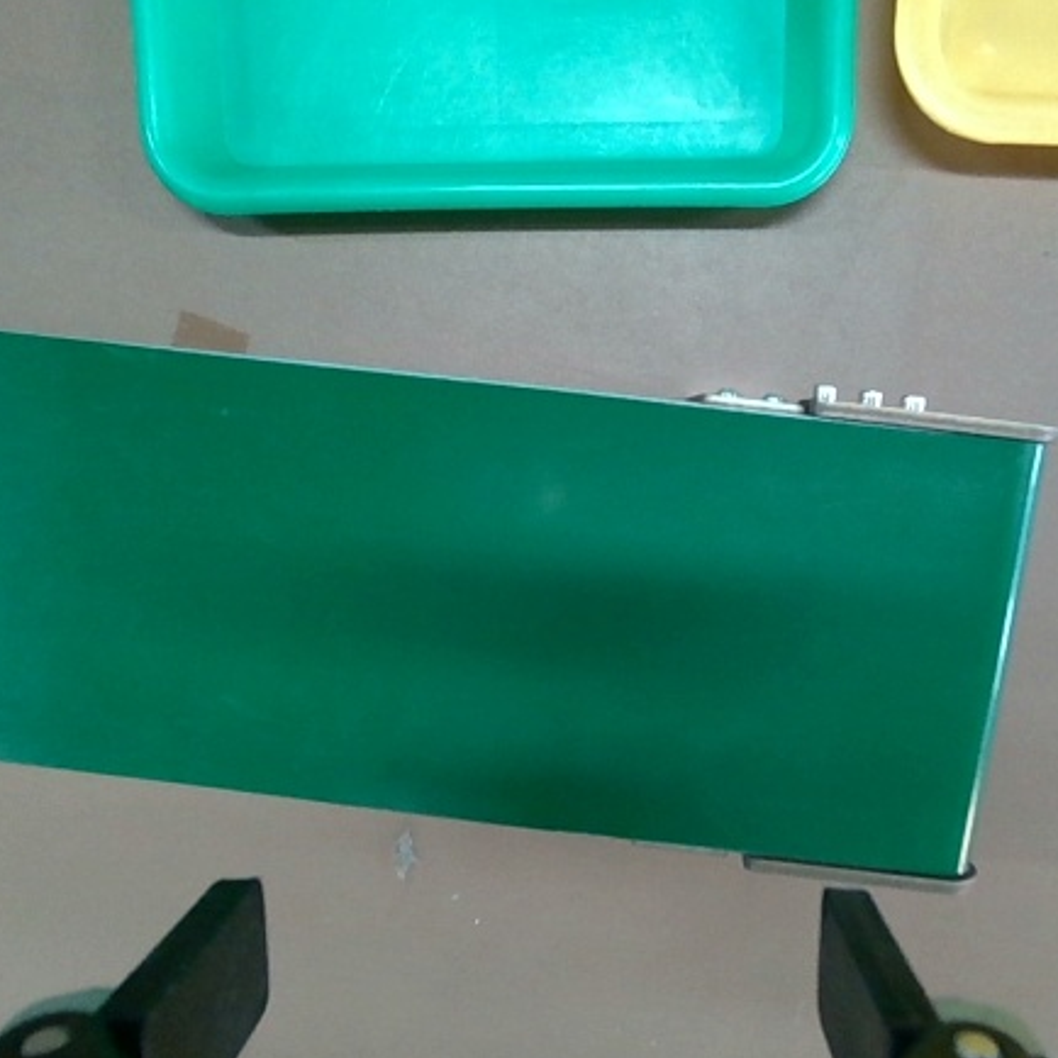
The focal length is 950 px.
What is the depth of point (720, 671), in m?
0.312
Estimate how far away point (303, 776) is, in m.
0.323
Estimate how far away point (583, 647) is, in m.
0.312
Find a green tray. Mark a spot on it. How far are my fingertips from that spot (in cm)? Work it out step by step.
Where the fingertips would meet: at (551, 910), depth ≈ 16.4 cm
Green tray: at (296, 93), depth ≈ 35.2 cm
Ahead = object depth - fingertip depth = 35.2 - 16.4 = 18.8 cm
Right of the fingertips ≈ -10.8 cm
Down from the fingertips ≈ -23.8 cm
Total distance = √(ahead² + right² + down²) = √(18.8² + (-10.8)² + (-23.8)²) = 32.2 cm
